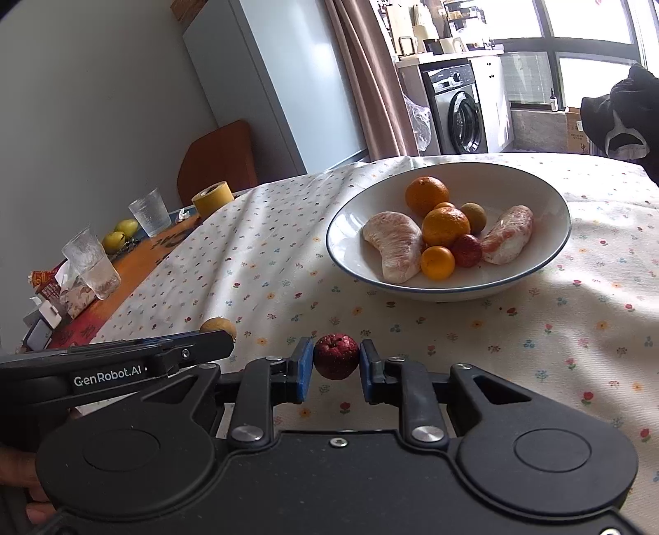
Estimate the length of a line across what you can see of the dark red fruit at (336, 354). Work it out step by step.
Real size ≈ 2.0 cm
Edge pixels: (336, 333), (336, 380)
Size in the image = 380 - 333 = 47 px
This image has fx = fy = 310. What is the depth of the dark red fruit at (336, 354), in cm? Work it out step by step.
Depth = focal length · real size / size in the image = 310 · 2.0 / 47 = 13.2 cm
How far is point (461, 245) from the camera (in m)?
0.213
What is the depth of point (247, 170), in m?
1.041
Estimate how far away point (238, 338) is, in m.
0.247
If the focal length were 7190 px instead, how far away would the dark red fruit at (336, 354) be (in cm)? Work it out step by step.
Depth = focal length · real size / size in the image = 7190 · 2.0 / 47 = 306.0 cm
